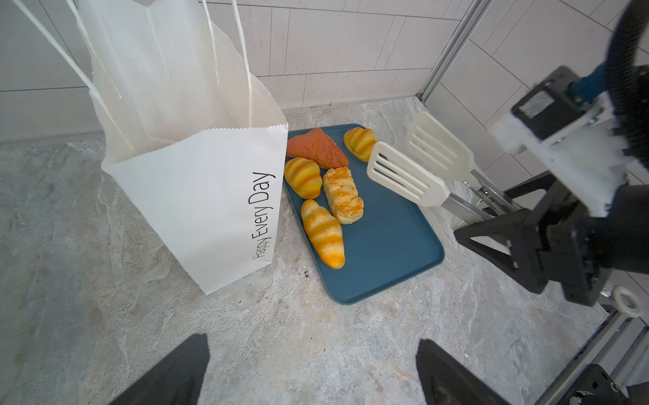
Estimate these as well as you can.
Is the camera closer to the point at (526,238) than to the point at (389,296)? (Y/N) Y
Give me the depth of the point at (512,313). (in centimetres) 44.7 cm
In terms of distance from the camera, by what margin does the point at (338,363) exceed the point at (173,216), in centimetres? 16.7 cm
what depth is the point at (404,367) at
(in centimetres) 35.9 cm
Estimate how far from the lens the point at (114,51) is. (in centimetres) 22.4 cm
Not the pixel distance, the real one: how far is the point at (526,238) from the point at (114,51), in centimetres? 41.2 cm
